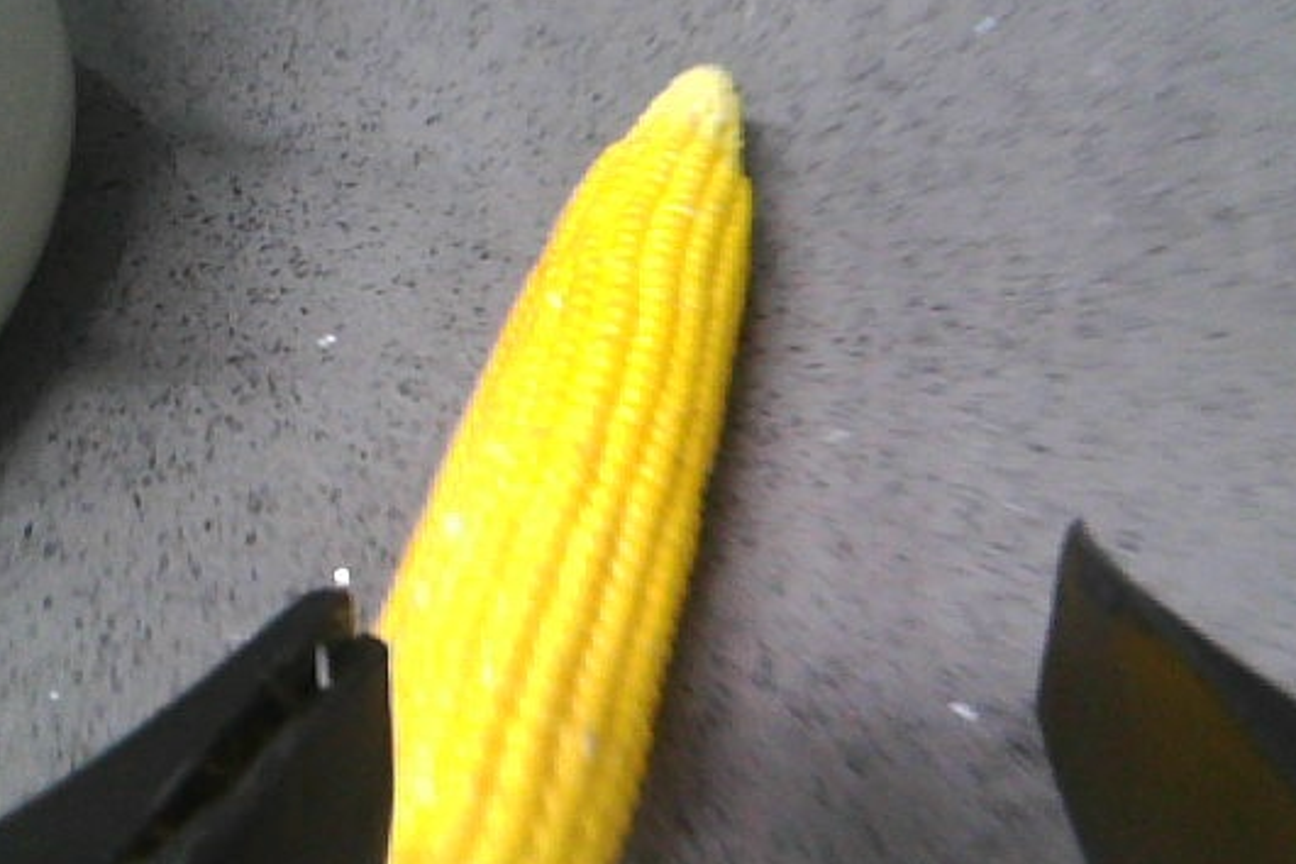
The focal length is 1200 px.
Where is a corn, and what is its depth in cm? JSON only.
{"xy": [528, 623], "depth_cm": 20.0}
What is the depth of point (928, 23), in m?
0.331
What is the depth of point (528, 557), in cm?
20.5
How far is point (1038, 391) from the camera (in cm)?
26.7
